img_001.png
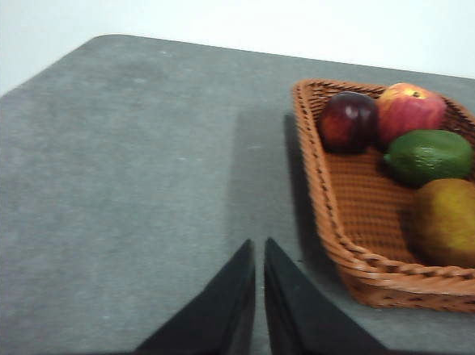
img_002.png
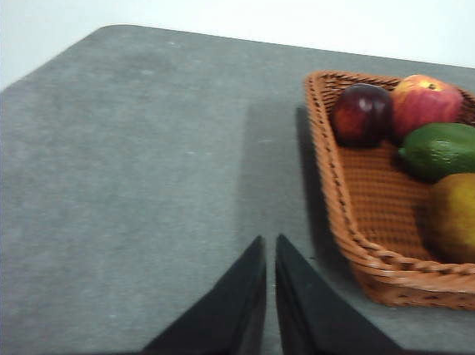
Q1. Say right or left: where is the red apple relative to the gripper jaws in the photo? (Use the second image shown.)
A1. right

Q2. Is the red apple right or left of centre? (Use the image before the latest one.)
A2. right

